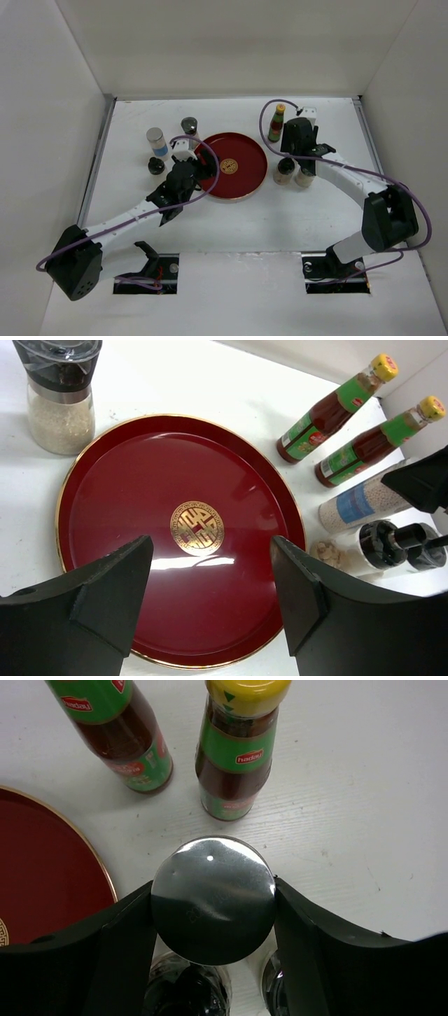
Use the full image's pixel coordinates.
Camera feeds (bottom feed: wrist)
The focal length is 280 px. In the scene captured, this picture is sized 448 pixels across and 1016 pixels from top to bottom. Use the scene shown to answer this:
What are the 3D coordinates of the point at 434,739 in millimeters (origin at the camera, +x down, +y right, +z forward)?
(-121, 228, 297)

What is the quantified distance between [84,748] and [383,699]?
32.5 cm

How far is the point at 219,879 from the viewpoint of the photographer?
0.119m

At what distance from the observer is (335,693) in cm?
29.6

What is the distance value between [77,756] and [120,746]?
135 mm

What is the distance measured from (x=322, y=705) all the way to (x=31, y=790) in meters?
0.316

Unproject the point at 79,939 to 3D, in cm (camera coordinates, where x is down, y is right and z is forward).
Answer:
(2.3, -3.8, 7.0)

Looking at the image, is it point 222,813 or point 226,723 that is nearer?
point 226,723

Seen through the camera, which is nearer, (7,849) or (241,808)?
(241,808)

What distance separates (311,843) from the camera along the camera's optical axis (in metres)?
0.281

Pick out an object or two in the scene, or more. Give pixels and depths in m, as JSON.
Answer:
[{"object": "sauce bottle", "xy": [237, 757], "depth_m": 0.139}, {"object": "silver-capped shaker", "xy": [210, 890], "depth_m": 0.118}]

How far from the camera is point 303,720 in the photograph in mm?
292

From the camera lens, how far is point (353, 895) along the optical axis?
0.277 meters

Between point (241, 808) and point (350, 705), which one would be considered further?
point (350, 705)

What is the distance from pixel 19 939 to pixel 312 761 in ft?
1.116

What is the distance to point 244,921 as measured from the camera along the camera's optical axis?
0.118 meters

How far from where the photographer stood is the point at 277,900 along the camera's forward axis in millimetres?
125

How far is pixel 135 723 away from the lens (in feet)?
0.563
